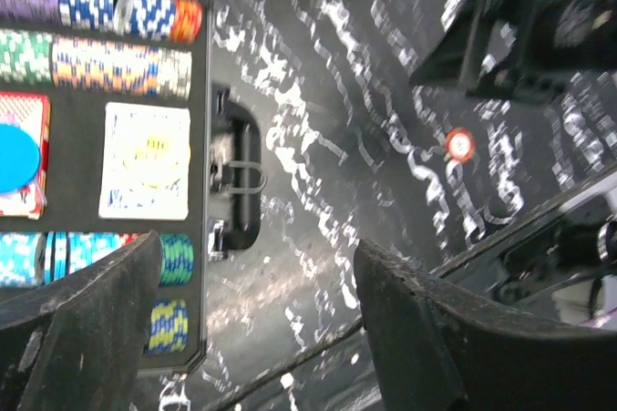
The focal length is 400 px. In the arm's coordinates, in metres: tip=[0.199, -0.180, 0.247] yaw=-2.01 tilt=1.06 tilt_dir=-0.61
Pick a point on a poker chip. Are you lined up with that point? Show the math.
Poker chip: at (459, 141)
Spot straight below the gripper: (193, 251)
Offset right in the image ≈ 0.320 m
Offset up in the image ≈ 0.134 m
Image right, in the arm's axes = (cos(yaw), sin(yaw)) = (cos(-2.01), sin(-2.01)) = (-0.425, -0.905)
Image up, in the arm's axes = (-sin(yaw), cos(yaw)) = (0.905, -0.425)
Move = offset right × image right + offset up × image up = 0.320 × (-0.425, -0.905) + 0.134 × (0.905, -0.425) = (-0.015, -0.347) m
Goal = tip + move = (0.199, -0.180) + (-0.015, -0.347) = (0.184, -0.527) m
Distance to move = √((-0.015)² + (-0.347)²) = 0.347 m
Lined up (within 0.02 m)? 0.347 ≥ 0.02, so no
